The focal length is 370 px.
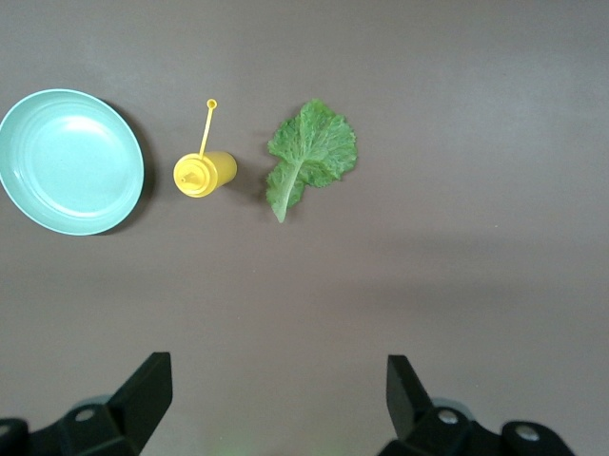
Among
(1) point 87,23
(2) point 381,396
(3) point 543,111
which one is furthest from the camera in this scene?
(2) point 381,396

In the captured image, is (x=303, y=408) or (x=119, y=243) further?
(x=303, y=408)

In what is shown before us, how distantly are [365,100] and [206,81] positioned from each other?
0.23 m

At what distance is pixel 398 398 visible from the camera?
0.13m

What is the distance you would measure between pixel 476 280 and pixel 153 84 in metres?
0.57

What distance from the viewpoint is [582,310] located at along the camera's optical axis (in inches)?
23.78

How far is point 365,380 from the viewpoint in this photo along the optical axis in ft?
2.04

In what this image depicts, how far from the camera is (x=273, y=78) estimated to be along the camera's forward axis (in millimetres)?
510

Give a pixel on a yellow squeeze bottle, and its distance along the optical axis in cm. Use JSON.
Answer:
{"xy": [203, 173], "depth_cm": 38.6}

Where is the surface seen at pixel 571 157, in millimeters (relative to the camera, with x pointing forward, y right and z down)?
(547, 396, -109)

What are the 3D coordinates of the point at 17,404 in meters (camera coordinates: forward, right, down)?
(0.611, -0.484, 0.292)

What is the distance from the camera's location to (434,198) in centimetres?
55.5

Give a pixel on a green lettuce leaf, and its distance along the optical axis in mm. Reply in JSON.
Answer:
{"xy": [309, 152], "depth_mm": 512}

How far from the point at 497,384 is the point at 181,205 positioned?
23.76 inches

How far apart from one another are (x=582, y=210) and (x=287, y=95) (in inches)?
19.07

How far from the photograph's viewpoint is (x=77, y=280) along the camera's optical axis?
1.859 ft

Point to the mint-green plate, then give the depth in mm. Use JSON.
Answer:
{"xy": [71, 161], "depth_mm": 521}

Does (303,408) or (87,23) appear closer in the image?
(87,23)

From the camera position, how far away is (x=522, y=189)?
556 millimetres

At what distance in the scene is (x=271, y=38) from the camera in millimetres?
498
